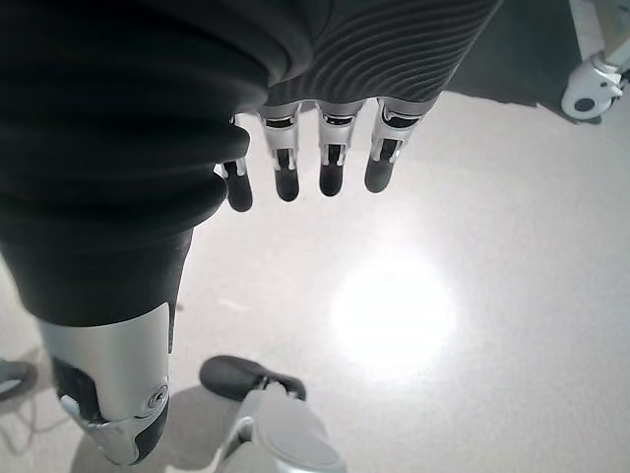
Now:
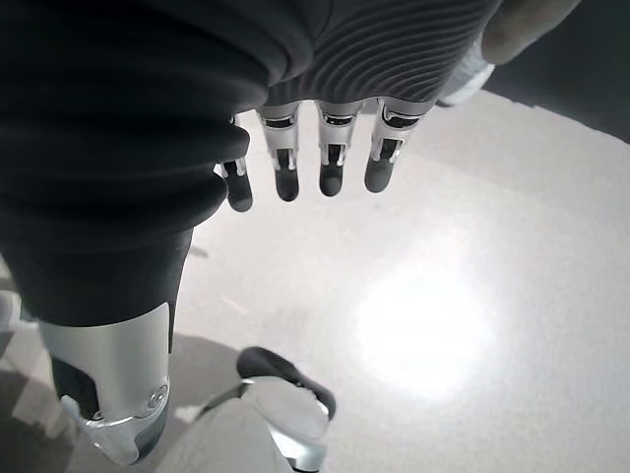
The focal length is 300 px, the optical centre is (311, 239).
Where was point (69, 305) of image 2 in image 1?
on the gripper
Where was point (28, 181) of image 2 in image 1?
on the gripper
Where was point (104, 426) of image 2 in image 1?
on the gripper
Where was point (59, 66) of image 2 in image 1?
on the gripper
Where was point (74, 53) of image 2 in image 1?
on the gripper
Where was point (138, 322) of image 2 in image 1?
on the gripper
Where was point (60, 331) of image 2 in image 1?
on the gripper
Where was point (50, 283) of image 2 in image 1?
on the gripper
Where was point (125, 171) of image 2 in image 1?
on the gripper
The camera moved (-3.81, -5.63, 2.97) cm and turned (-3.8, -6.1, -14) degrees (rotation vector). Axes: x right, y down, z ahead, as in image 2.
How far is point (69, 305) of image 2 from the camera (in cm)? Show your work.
Same point in image 1: it moves with the camera, so can't triangulate
Depth by eye ≈ 5.2 cm
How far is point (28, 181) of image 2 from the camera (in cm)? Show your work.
Same point in image 1: it moves with the camera, so can't triangulate
Depth by eye ≈ 4.2 cm
